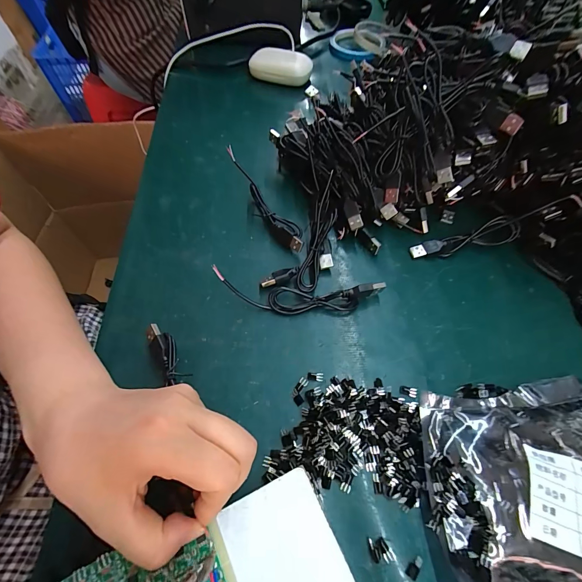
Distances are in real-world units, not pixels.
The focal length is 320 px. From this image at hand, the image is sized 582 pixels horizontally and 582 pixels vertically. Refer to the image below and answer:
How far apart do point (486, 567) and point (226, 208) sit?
34.7cm

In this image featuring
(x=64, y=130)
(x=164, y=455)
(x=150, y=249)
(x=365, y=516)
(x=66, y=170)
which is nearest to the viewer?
(x=164, y=455)

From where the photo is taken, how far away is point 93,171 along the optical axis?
0.832m

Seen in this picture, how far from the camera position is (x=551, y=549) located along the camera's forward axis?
0.555ft

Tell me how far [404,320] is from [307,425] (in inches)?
4.86

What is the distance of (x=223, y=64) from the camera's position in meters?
0.485

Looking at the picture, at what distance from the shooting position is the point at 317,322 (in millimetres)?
280

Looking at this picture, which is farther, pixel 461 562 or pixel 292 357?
pixel 292 357

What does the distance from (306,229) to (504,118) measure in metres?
0.193

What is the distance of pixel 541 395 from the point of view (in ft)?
0.776

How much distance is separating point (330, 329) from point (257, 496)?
13.6 centimetres

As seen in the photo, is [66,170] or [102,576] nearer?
[102,576]

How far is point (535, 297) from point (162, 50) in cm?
96.0

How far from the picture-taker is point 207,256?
1.022ft

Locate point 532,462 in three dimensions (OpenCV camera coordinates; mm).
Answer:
(142, 100, 189)

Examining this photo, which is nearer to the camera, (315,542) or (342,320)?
(315,542)

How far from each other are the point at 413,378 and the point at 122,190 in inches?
35.53

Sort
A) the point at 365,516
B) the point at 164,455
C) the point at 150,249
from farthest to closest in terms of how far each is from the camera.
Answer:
1. the point at 150,249
2. the point at 365,516
3. the point at 164,455

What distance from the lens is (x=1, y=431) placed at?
0.673ft

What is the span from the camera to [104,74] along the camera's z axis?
0.852 meters

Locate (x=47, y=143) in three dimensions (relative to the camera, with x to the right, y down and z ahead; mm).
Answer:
(-587, -357, 775)

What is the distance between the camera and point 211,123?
445mm

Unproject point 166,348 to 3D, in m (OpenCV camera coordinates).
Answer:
(-0.095, 0.044, 0.245)
